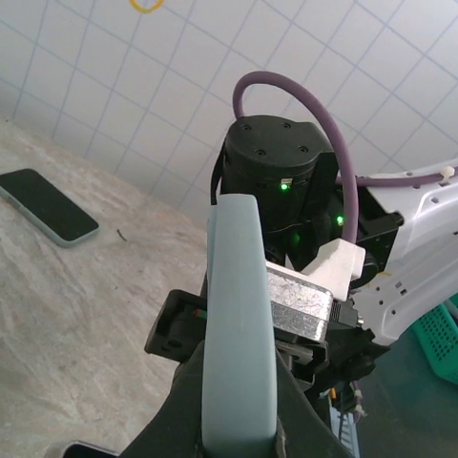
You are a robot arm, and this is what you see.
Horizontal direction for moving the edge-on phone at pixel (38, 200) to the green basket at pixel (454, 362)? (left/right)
Right
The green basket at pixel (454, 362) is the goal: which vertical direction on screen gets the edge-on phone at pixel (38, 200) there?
Down
